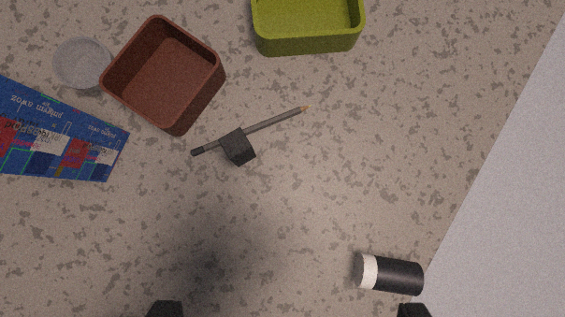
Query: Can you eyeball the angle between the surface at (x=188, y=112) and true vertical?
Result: 1°
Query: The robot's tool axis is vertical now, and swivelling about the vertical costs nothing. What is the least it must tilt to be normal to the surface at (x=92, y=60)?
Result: 0°
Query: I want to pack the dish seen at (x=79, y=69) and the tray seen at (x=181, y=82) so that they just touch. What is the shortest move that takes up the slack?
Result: 5 mm
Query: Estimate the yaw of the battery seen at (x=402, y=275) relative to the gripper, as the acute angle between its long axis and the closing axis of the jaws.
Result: 9°
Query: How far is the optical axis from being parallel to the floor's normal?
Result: 8°
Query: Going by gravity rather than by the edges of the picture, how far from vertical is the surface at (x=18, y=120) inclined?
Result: 0°
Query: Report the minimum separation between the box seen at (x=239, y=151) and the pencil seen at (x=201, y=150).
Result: 5 mm
